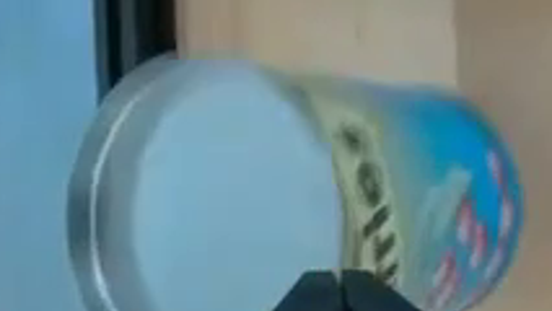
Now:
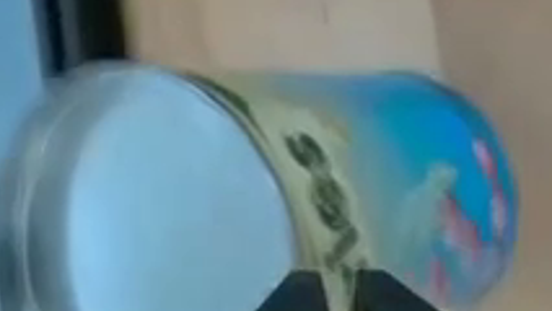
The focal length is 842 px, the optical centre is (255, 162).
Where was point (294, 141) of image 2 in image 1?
[348, 133]
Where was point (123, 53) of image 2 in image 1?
[175, 49]
